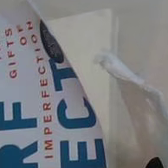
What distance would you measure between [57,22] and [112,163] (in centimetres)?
12.8

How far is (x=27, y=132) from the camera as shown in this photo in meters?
0.294

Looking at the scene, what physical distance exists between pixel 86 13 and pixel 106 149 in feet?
0.396

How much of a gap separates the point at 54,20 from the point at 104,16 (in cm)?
4.1

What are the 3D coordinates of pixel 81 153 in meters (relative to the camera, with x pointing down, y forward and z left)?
(0.053, 0.271, 0.002)

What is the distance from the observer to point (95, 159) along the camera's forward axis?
26.5 cm

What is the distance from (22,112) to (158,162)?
0.227 meters

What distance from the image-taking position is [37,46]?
0.304 metres

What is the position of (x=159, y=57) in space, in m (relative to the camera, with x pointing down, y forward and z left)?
(-0.021, 0.276, -0.059)

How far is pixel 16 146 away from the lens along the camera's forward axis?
296 millimetres

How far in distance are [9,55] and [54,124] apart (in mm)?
74

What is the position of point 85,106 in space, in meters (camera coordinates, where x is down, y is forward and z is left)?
(0.018, 0.276, -0.001)

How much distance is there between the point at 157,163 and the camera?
82 millimetres

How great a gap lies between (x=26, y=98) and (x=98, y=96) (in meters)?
0.062

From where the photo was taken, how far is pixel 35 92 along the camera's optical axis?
298 mm

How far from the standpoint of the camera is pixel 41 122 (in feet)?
0.951

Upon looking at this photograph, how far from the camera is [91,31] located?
0.989 ft

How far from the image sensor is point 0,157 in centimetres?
30.2
